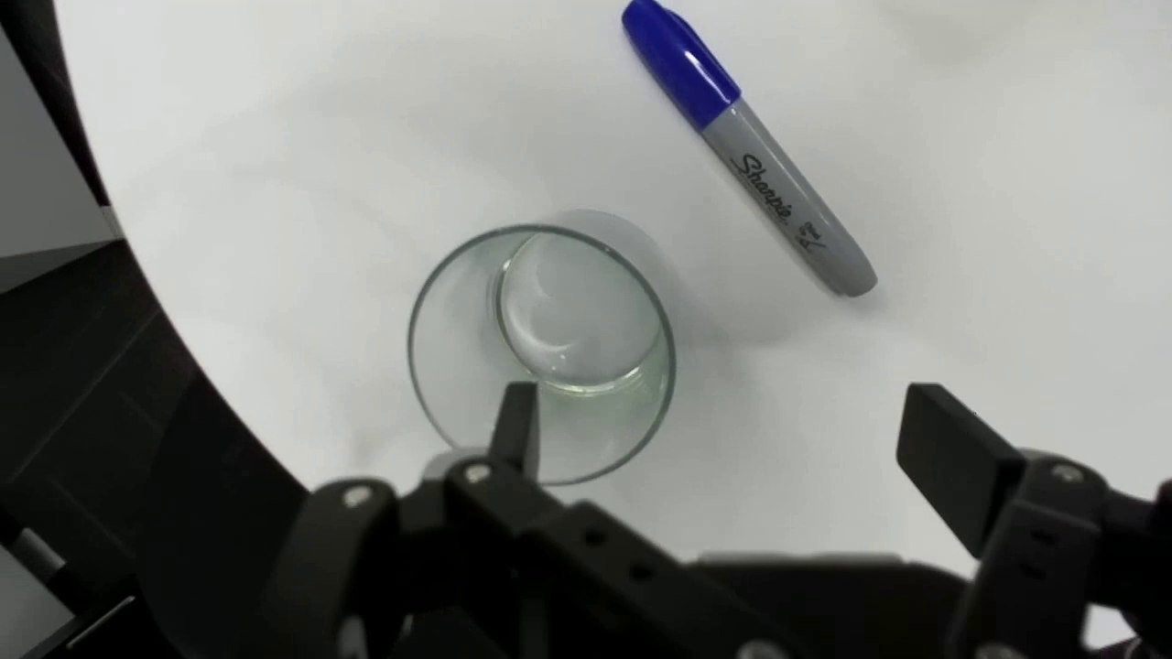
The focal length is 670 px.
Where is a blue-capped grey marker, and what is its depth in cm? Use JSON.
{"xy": [750, 152], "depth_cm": 24.5}
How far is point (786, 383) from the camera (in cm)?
27.9
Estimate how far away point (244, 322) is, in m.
0.304
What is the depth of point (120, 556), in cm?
122.9
